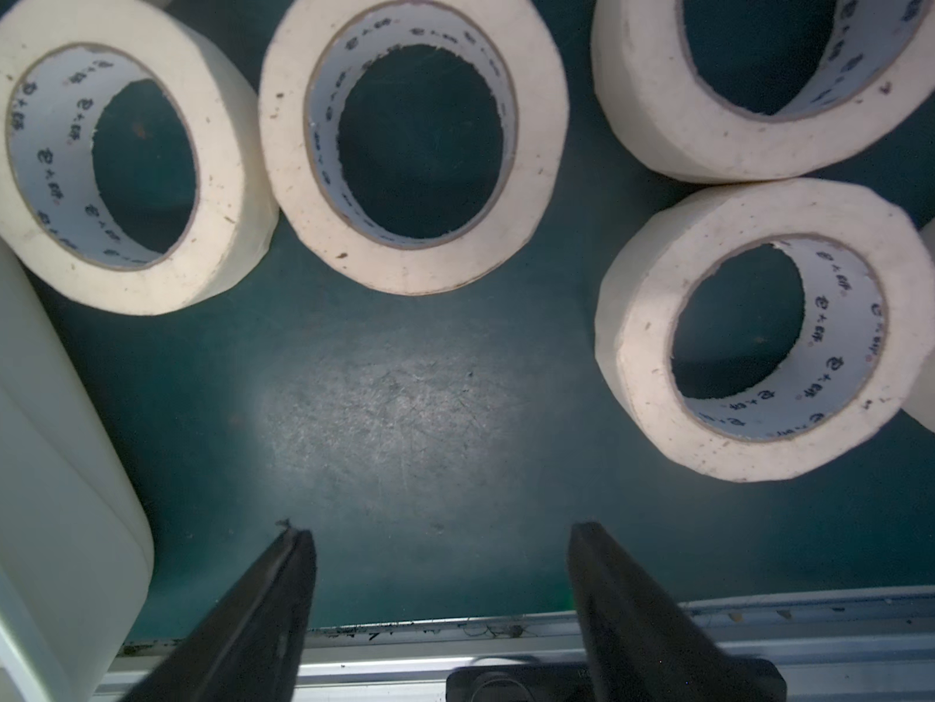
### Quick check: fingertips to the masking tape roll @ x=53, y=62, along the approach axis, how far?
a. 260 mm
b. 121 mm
b. 121 mm

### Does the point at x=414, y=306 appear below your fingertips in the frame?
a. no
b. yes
a. no

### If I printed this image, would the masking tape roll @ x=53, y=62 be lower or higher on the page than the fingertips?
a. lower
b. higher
b. higher

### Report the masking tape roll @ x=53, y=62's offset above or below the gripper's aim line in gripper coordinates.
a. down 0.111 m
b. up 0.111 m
b. up 0.111 m

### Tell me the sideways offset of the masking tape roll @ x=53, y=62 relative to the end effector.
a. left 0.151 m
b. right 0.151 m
a. left 0.151 m

